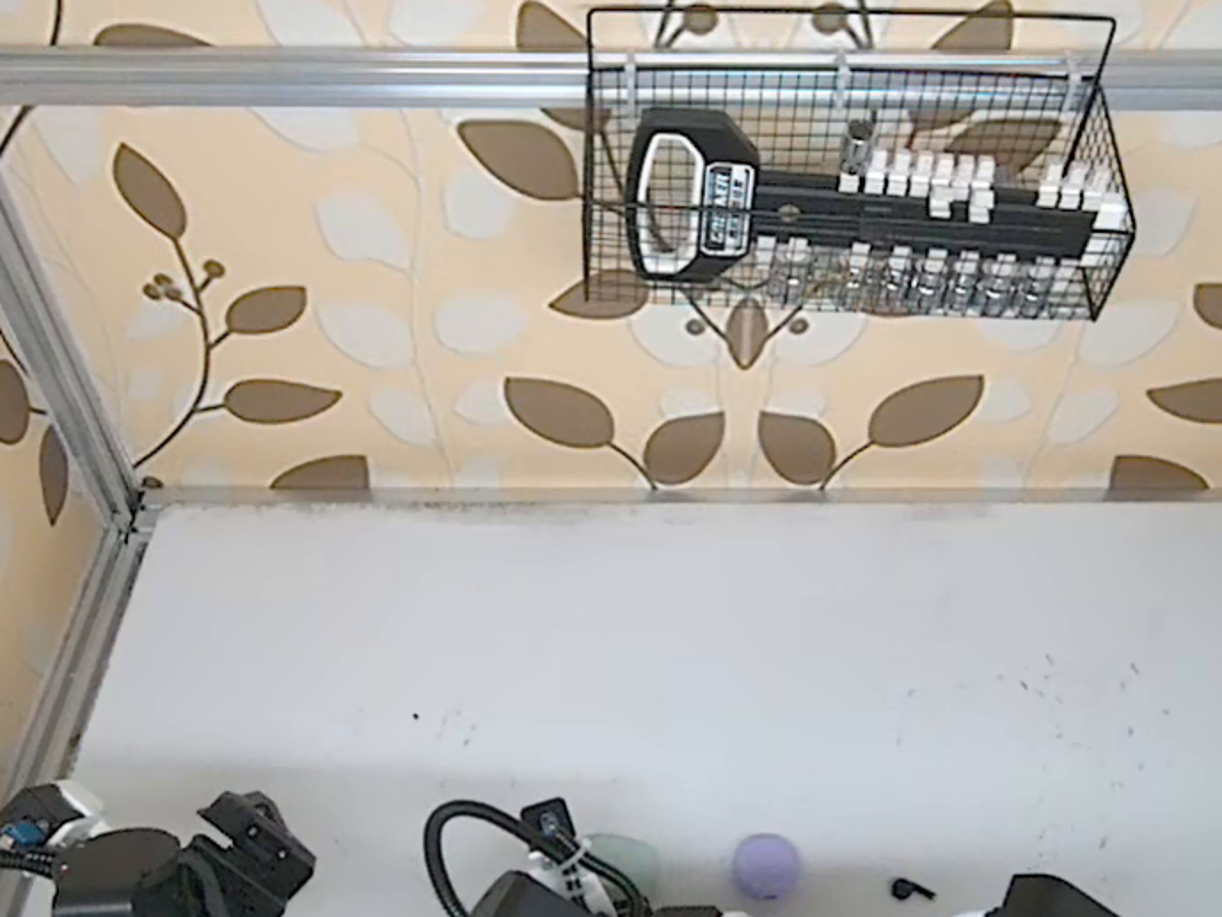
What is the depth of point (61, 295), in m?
1.10
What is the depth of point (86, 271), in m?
1.09
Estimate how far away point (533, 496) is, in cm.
124.1
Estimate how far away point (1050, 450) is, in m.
1.22
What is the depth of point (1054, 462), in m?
1.23
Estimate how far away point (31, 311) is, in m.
1.08
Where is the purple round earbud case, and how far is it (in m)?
(764, 866), 0.973 m
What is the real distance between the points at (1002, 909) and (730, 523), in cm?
69.8
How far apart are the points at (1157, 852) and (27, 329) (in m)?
1.01
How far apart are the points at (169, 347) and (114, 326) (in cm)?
5.0
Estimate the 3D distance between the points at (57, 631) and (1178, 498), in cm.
105.3
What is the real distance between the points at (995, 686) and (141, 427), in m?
0.81
